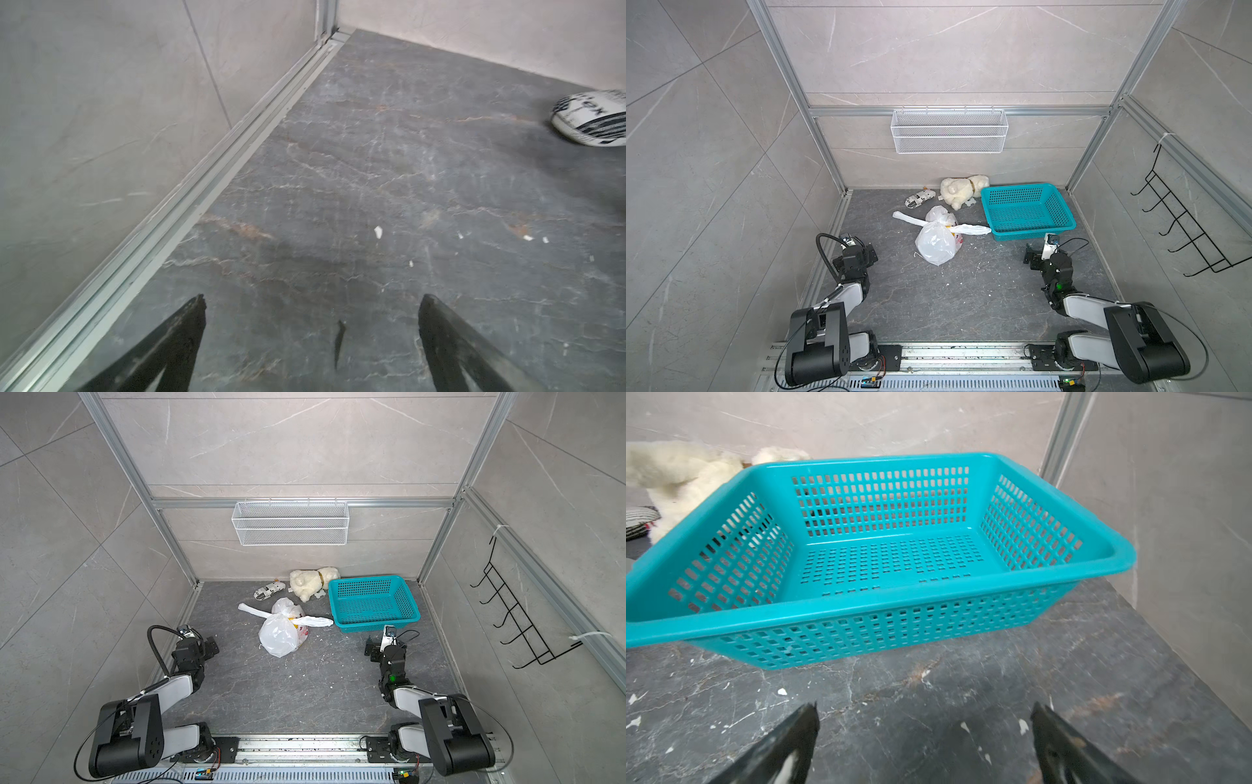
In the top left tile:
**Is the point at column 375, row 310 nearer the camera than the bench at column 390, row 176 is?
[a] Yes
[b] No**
a

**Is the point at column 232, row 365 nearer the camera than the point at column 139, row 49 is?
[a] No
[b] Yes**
b

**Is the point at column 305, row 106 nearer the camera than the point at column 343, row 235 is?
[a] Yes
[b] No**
b

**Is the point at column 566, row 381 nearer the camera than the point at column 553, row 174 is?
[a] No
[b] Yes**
b

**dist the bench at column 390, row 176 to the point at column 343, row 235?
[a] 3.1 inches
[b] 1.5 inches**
a

